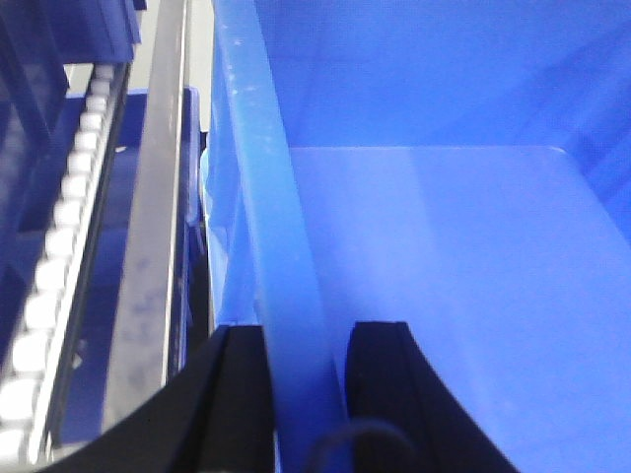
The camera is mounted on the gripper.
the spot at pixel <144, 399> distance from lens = 30.3 centimeters
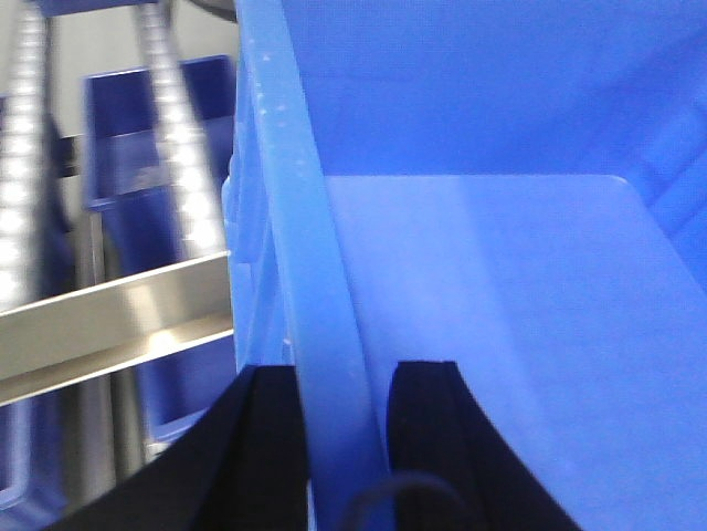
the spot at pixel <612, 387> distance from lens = 31.1 centimeters
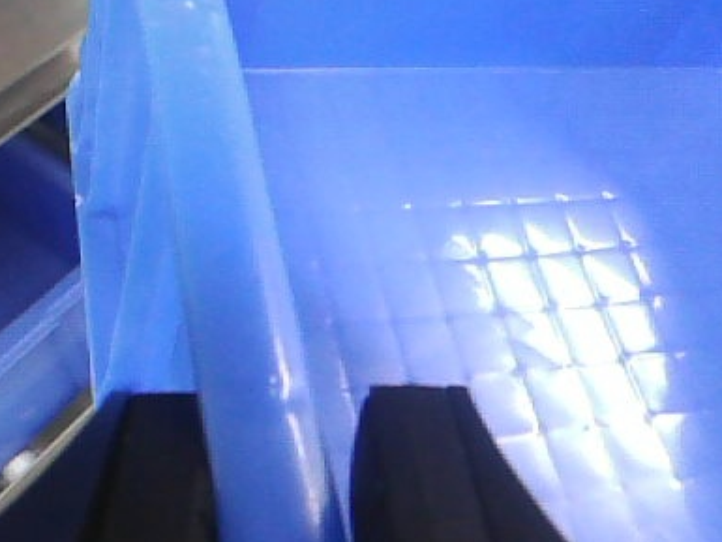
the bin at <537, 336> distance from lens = 33.6 centimeters
